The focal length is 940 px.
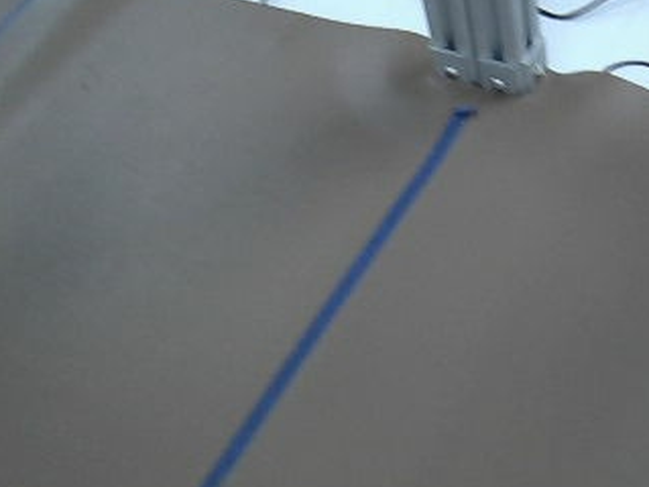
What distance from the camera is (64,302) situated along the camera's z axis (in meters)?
0.573

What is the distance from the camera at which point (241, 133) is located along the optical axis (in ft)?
2.058

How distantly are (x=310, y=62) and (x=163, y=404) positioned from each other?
26.5 cm

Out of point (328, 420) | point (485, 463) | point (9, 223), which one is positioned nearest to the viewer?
point (485, 463)

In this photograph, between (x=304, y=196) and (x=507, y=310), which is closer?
(x=507, y=310)

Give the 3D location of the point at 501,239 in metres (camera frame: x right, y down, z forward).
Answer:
(0.097, -0.002, 0.514)

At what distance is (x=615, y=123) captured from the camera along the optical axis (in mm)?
544

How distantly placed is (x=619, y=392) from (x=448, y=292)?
109 millimetres

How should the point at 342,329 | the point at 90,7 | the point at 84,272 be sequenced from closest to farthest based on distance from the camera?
the point at 342,329, the point at 84,272, the point at 90,7

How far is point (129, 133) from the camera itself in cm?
65.7

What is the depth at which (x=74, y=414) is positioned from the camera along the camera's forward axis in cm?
51.9

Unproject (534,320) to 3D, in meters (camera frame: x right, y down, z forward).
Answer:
(0.108, 0.039, 0.476)

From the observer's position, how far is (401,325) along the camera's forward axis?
0.496 m

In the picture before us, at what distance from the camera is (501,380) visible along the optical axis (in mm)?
458

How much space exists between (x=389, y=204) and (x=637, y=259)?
0.148 metres

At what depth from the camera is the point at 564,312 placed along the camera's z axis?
0.473 metres

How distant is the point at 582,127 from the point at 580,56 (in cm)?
21.0

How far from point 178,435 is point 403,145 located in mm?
221

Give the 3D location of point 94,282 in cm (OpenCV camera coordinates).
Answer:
(-13.6, 2.4, 57.8)

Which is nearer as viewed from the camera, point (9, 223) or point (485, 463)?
point (485, 463)

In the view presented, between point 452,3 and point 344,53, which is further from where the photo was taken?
point 344,53

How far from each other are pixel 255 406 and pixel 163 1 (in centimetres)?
37.5

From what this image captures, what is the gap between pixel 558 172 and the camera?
533 millimetres
